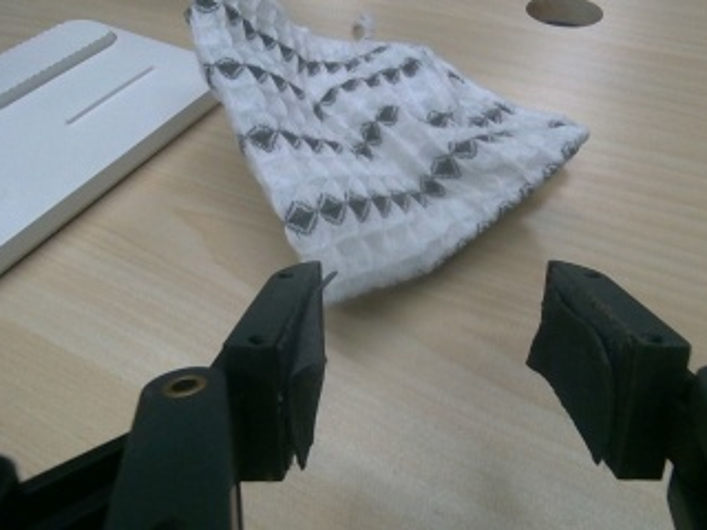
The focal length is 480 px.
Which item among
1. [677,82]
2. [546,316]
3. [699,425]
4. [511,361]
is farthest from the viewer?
[677,82]

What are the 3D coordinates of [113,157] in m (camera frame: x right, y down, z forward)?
(-0.104, -0.047, 0.217)

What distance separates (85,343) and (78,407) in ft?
0.080

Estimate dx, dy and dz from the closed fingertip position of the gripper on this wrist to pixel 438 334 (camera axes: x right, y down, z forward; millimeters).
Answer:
(12, 17, 50)

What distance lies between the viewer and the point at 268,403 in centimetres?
7.1

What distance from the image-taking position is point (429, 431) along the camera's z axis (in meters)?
0.141

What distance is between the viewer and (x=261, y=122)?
0.171 metres

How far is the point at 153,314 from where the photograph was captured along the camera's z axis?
7.00 inches

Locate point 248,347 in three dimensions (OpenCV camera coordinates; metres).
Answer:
(-0.015, 0.012, 0.070)

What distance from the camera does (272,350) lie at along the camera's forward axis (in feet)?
0.228

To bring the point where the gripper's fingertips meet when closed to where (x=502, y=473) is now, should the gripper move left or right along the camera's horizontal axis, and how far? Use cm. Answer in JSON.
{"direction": "right", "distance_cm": 2.4}

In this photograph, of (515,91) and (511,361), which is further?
(515,91)

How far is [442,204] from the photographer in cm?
17.4

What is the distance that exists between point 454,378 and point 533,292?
0.046 m

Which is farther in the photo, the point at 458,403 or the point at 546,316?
the point at 458,403

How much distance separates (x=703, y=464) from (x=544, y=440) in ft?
0.263

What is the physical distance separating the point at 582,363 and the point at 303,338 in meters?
0.048

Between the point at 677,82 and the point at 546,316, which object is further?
the point at 677,82

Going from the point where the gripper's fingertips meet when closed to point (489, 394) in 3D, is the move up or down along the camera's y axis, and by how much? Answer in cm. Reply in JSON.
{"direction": "down", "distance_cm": 3.4}

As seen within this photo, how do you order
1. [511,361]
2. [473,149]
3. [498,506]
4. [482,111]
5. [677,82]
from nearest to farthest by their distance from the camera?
[498,506], [511,361], [473,149], [482,111], [677,82]

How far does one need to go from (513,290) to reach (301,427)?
0.114 m

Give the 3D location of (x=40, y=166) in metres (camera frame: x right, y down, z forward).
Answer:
(-0.133, -0.042, 0.216)

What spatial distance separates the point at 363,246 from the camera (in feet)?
0.513

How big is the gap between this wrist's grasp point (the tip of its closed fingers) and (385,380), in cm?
5.2

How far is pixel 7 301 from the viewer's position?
0.615 ft

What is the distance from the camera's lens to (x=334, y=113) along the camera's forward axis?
0.206 metres
